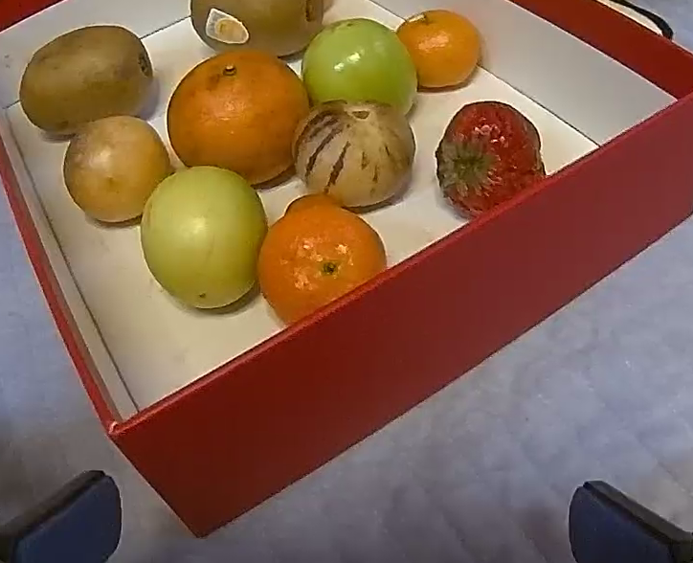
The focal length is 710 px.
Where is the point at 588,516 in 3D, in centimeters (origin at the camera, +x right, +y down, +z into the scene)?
(4.4, 4.2, 12.0)

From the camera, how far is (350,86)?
0.28m

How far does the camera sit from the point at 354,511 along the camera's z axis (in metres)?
0.20

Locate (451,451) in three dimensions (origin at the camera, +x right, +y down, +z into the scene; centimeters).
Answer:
(3.2, 5.1, 21.2)

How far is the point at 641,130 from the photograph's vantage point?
0.20 metres

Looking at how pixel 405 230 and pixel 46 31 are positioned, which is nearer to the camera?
pixel 405 230

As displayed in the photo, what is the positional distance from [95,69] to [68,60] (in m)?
0.01

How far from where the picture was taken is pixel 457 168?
25.3 cm

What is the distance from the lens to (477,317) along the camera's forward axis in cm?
20.9

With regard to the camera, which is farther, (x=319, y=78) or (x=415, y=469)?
(x=319, y=78)

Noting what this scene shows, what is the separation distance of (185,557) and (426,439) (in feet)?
0.27

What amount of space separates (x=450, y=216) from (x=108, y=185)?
0.438 ft

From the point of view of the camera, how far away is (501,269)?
0.20 meters

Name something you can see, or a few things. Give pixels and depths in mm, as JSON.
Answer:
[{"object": "striped fruit", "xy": [353, 154], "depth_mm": 253}, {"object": "red box", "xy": [423, 343], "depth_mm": 200}, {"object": "strawberry", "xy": [487, 159], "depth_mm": 245}]

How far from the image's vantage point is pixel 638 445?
204 millimetres

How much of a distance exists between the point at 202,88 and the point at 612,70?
158 mm

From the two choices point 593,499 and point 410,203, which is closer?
point 593,499

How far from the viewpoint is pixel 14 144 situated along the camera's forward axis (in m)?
0.34
